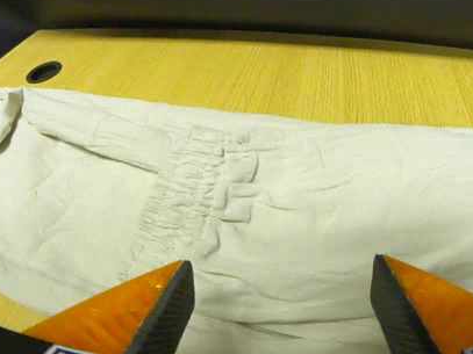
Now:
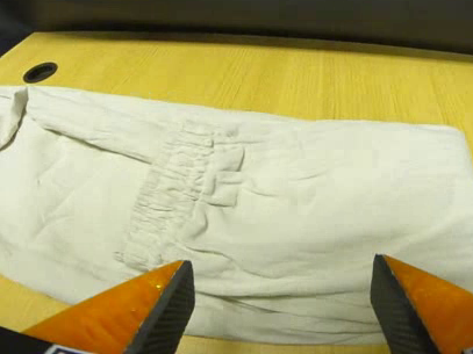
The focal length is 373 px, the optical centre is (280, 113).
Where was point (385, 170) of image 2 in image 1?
[412, 179]
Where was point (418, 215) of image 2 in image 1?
[449, 228]
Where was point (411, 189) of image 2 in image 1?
[441, 200]
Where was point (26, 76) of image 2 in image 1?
[28, 76]
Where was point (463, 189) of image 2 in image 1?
out of view
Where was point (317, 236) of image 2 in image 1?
[341, 253]
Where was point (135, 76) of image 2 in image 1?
[141, 76]
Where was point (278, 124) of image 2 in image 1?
[295, 129]
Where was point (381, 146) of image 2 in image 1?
[407, 153]
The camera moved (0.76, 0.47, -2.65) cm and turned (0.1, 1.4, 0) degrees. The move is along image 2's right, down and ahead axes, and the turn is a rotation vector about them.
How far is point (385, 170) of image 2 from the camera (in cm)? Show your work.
Match in image 1: (412, 179)
Lens distortion: too large to triangulate
Estimated depth ≈ 30.1 cm
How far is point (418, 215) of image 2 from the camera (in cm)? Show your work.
Match in image 1: (449, 228)
Lens distortion: too large to triangulate
Estimated depth ≈ 26.5 cm
